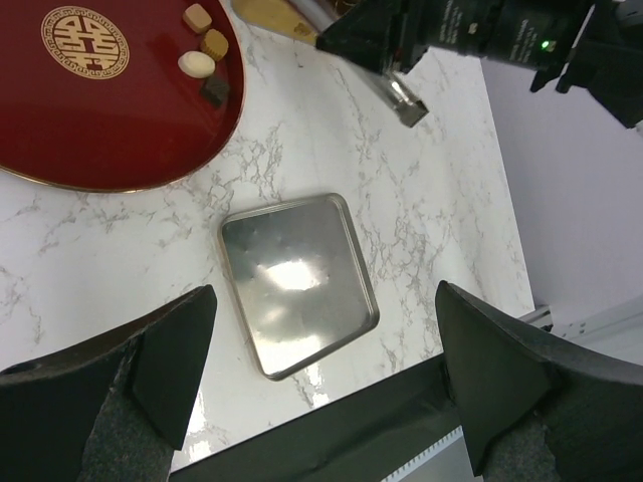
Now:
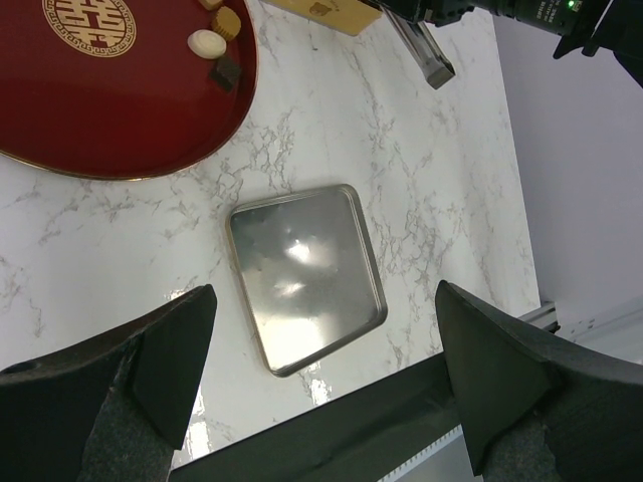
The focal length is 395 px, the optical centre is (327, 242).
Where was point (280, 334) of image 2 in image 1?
[274, 339]
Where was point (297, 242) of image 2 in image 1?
[289, 249]
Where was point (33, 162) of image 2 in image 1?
[33, 176]
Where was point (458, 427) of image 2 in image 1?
[458, 428]
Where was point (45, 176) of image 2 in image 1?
[44, 190]
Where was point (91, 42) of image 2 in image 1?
[87, 66]
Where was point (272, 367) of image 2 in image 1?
[266, 371]
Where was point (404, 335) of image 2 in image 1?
[397, 339]
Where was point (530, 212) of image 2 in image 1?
[520, 217]
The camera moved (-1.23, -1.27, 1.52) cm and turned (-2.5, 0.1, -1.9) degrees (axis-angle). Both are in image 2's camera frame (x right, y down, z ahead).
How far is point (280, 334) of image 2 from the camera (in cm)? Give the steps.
In image 1: (274, 339)
Lens distortion: small
With the camera's turn undone = (274, 339) rotated by (2.5, -0.1, 1.9) degrees = (271, 319)
Parallax in y = 319 - 334 = -15 px
Pixels from centre = 319 - 242 = 77 px
Depth = (focal length · move down - pixels from centre · move ahead) / parallax = (395 · (-1.27) - 77 · 1.52) / (-15) = (-501.65 - 117.04) / (-15) = -618.69 / (-15) = 41.2 cm
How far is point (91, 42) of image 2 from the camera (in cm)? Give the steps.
In image 1: (87, 66)
Lens distortion: small
With the camera's turn undone = (87, 66) rotated by (2.5, -0.1, 1.9) degrees = (87, 37)
Parallax in y = 37 - 42 = -5 px, too small to triangulate
Depth ≈ 33.7 cm
